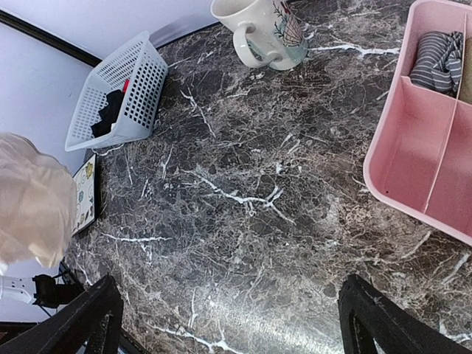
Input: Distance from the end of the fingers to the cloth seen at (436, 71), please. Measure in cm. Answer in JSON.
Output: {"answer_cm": 25.4}
